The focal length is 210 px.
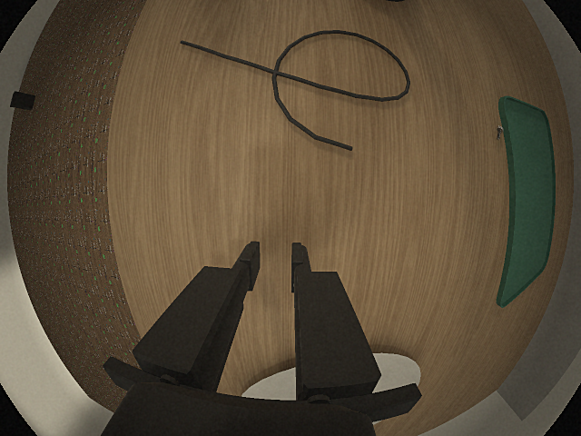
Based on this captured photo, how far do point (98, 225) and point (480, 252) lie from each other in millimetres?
1921

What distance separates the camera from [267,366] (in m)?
0.189

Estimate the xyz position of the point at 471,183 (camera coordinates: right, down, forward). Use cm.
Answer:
(19.3, -3.6, 16.0)

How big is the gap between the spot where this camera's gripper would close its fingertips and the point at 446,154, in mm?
184

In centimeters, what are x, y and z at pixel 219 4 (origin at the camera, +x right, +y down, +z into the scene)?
(-7.3, -21.8, 12.1)

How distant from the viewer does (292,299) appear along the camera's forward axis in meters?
0.174

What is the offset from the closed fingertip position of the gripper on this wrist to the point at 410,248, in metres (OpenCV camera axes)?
(0.122, 0.000, 0.018)

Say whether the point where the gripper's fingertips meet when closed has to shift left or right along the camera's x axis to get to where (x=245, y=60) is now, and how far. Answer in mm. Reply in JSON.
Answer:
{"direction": "left", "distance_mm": 27}

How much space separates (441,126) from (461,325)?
10.29 inches

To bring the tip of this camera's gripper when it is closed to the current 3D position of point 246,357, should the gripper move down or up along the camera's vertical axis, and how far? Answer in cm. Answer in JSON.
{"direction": "down", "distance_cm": 12.3}

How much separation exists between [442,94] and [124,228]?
0.344 metres

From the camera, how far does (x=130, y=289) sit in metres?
0.170

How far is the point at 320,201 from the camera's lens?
0.160m

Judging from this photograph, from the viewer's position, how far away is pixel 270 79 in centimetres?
14.1

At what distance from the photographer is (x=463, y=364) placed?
0.216 m

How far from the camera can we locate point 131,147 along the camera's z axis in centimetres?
14.6

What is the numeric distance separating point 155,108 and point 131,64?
0.078 meters

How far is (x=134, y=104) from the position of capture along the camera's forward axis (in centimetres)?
13.8

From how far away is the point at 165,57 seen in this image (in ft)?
0.431

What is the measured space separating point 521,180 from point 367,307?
289mm

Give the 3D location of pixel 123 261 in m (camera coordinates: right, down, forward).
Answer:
(-0.174, 0.045, 0.165)

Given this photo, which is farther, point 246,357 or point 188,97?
point 246,357

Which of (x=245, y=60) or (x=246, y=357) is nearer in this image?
(x=245, y=60)

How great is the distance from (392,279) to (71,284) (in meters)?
2.627

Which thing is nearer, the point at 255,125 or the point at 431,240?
the point at 255,125
